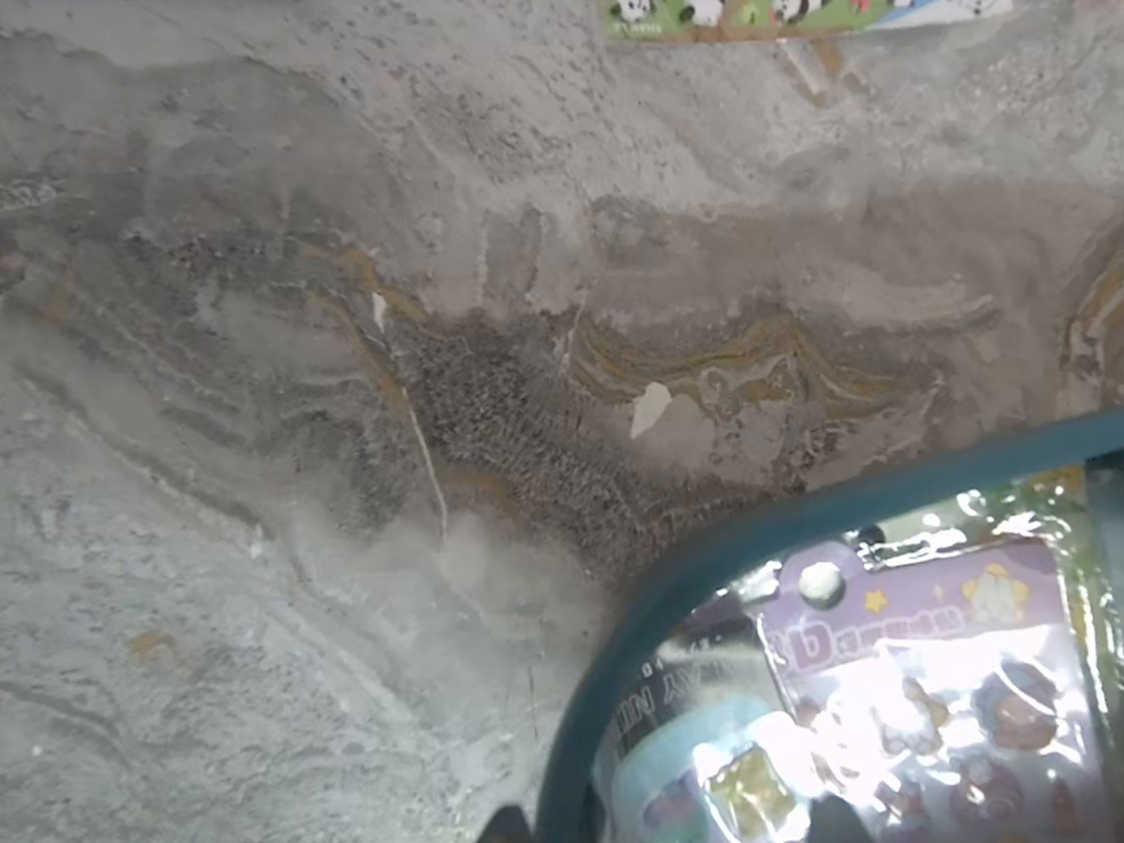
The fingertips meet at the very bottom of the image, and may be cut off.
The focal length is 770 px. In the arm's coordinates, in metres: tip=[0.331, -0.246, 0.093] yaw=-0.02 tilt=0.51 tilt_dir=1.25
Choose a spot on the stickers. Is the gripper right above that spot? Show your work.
Stickers: pixel (829, 742)
Spot straight below the gripper: (615, 648)
Offset right in the image ≈ 0.041 m
Offset up in the image ≈ -0.014 m
Image right, in the arm's axes = (cos(yaw), sin(yaw)) = (cos(-0.02), sin(-0.02)) = (1.000, -0.020)
Image up, in the arm's axes = (-sin(yaw), cos(yaw)) = (0.020, 1.000)
Move = offset right × image right + offset up × image up = 0.041 × (1.000, -0.020) + (-0.014) × (0.020, 1.000) = (0.041, -0.015) m
Goal = tip + move = (0.331, -0.246) + (0.041, -0.015) = (0.372, -0.261) m
Distance to move = √(0.041² + (-0.015)²) = 0.044 m
Lined up (within 0.02 m)? 0.044 ≥ 0.02, so no
